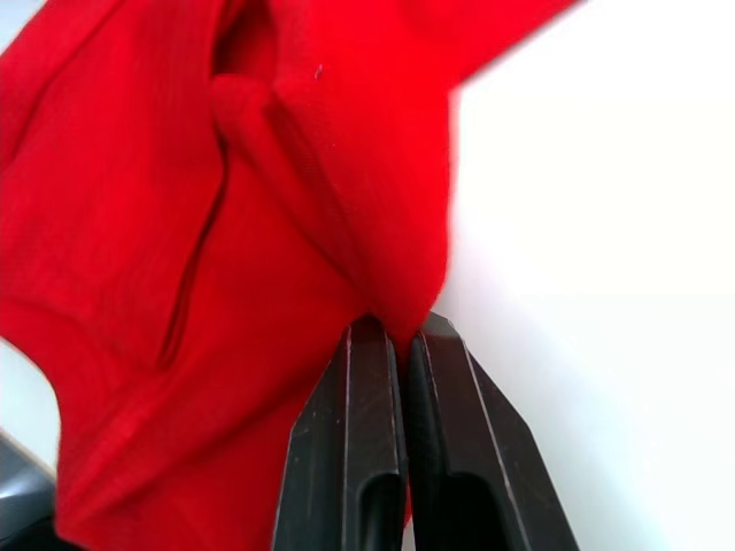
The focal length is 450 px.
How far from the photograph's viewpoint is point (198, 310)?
0.112 meters

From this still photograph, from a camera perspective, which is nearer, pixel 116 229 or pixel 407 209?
pixel 407 209

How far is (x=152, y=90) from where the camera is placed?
5.04 inches

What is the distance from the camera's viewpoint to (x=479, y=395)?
2.59 inches

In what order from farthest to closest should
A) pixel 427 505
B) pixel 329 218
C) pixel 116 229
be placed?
pixel 116 229 → pixel 329 218 → pixel 427 505

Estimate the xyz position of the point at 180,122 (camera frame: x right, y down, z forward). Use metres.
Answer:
(-0.050, -0.040, 0.119)

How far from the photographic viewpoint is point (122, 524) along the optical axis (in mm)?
105

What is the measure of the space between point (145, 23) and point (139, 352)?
0.097 m

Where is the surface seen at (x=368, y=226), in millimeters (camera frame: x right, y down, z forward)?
(0, -8, 77)

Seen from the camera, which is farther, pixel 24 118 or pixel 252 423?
pixel 24 118

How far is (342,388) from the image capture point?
0.066 metres

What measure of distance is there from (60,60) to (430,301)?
0.483 ft

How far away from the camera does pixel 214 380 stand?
0.340ft

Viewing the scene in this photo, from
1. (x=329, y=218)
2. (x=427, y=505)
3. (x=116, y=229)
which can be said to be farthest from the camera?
(x=116, y=229)

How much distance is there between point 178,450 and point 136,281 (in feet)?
0.148

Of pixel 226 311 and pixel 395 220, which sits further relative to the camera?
pixel 226 311

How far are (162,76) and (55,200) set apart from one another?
0.050 metres

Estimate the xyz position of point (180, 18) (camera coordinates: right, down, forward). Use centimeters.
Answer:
(-5.1, -7.0, 12.2)

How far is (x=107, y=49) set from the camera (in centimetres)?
13.9

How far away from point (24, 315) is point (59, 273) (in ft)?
0.054

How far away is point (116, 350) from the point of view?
0.116 metres

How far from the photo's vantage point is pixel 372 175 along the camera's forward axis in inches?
3.04

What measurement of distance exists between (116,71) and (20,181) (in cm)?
4.5
